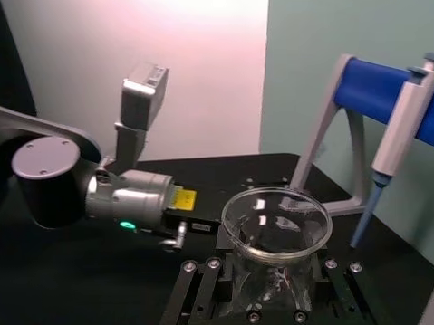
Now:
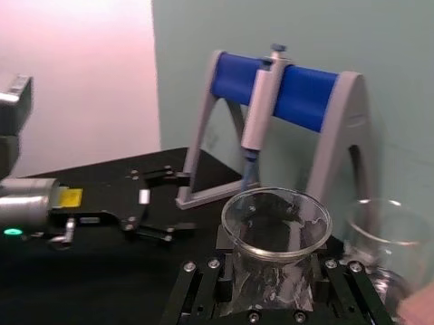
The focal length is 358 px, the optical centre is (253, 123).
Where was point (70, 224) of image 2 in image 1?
[181, 229]
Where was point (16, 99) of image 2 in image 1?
[153, 91]
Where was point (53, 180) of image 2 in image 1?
[170, 178]
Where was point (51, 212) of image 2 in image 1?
[165, 212]
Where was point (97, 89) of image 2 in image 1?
[206, 83]
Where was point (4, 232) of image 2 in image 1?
[120, 224]
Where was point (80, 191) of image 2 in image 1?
[194, 194]
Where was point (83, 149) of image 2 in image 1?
[187, 141]
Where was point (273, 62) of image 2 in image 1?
[426, 74]
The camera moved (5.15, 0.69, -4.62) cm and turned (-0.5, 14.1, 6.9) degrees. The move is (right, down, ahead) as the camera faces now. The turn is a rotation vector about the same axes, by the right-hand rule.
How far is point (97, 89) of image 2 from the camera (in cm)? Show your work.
Match in image 1: (206, 83)
Lens distortion: small
With the camera's turn undone = (206, 83) rotated by (0.5, -14.1, -6.9) degrees = (106, 89)
Disparity in x = 106 − 97 = 9 px, too small to triangulate
Depth ≈ 103.8 cm
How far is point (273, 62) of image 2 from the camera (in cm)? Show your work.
Match in image 1: (426, 74)
Lens distortion: small
With the camera's turn undone = (426, 74) rotated by (0.5, -14.1, -6.9) degrees = (321, 61)
Disparity in x = 321 − 273 = 48 px
Pixels from centre = 321 − 253 = 68 px
Depth = (focal length × move right − pixels from centre × move ahead) ÷ disparity = (358 × 5.15 − 68 × (-4.62)) ÷ 48 = (1843.7 − (-314.16)) ÷ 48 = 2157.86 ÷ 48 = 45.0 cm
